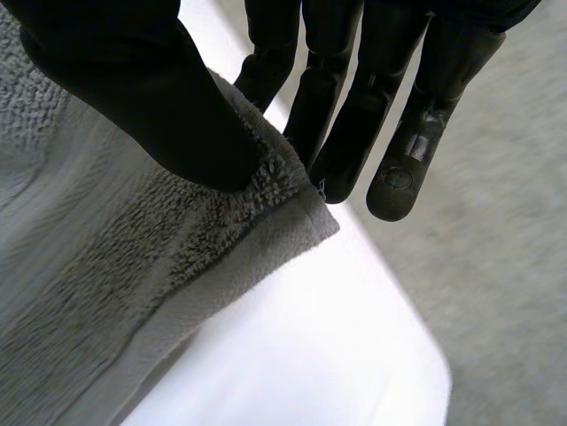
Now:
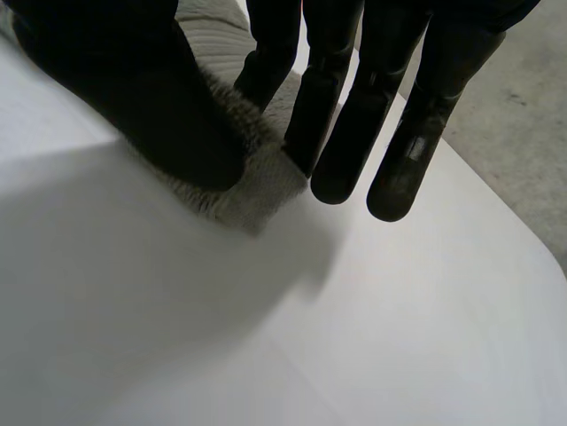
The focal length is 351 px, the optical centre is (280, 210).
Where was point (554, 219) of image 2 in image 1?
[454, 339]
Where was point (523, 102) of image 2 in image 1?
[440, 240]
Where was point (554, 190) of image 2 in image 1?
[456, 316]
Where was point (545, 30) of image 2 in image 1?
[461, 190]
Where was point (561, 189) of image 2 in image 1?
[462, 316]
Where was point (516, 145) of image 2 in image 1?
[432, 272]
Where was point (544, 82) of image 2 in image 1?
[457, 229]
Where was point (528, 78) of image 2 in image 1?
[446, 223]
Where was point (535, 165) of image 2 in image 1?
[445, 292]
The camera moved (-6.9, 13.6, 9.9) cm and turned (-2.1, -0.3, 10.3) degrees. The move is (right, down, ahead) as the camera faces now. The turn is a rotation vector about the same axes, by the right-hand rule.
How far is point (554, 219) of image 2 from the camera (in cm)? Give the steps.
Same point in image 1: (454, 339)
Lens distortion: small
With the camera's turn undone = (454, 339) rotated by (2.1, 0.3, -10.3) degrees = (473, 292)
Parallax in x = 473 - 554 = -81 px
Pixels from centre = 473 - 280 = 193 px
Depth = (focal length * move right - pixels from centre * move ahead) / parallax = (351 * (-6.9) - 193 * 9.9) / (-81) = (-2421.9 - 1910.7) / (-81) = -4332.6 / (-81) = 53.5 cm
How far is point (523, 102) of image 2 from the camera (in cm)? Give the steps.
Same point in image 1: (440, 240)
Lens distortion: small
With the camera's turn undone = (440, 240) rotated by (2.1, 0.3, -10.3) degrees = (444, 198)
Parallax in y = 198 - 102 = 96 px
Pixels from centre = 198 - 210 = -12 px
Depth = (focal length * move down - pixels from centre * move ahead) / parallax = (351 * 13.6 - (-12) * 9.9) / 96 = (4773.6 - (-118.8)) / 96 = 4892.4 / 96 = 51.0 cm
